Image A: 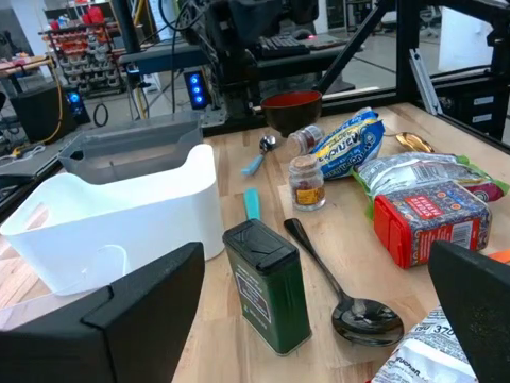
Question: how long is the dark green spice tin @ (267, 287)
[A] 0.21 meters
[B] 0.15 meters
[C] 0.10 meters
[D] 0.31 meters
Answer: C

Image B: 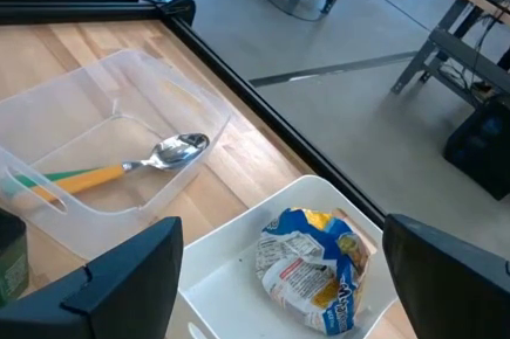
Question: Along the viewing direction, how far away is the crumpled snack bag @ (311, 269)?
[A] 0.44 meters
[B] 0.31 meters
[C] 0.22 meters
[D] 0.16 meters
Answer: B

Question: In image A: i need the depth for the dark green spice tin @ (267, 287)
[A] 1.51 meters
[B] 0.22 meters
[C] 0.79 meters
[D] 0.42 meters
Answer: B

